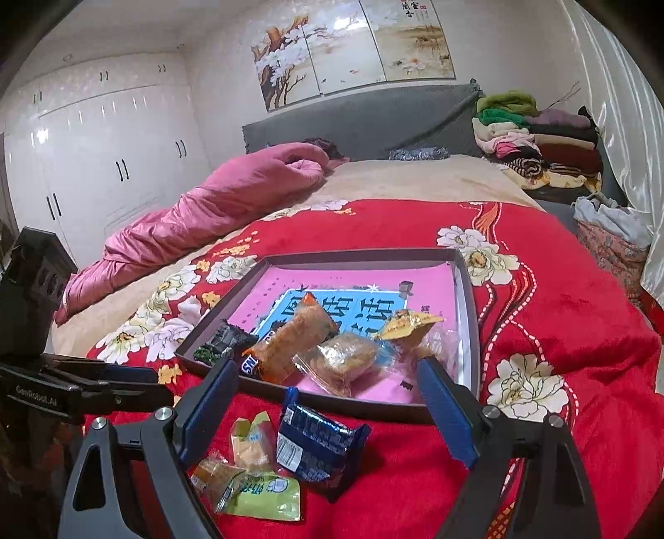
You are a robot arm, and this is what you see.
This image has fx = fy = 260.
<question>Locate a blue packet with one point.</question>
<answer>(315,443)</answer>
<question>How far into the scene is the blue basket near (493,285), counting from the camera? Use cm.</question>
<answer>Can't see any blue basket</answer>
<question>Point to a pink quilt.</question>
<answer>(200,215)</answer>
